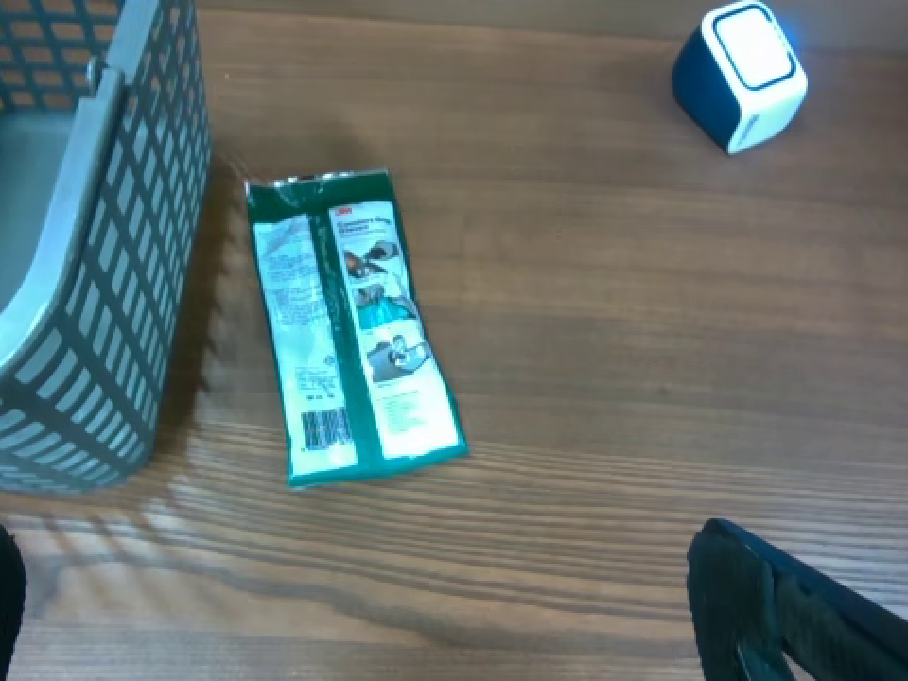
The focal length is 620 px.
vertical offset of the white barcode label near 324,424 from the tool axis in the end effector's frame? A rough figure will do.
8 inches down.
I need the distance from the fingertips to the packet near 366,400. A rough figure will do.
15 inches.
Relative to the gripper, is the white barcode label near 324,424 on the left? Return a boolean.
True
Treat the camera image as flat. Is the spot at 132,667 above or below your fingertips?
Below.
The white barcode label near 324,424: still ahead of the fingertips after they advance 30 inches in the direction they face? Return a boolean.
False
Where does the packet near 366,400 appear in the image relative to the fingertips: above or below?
Above.
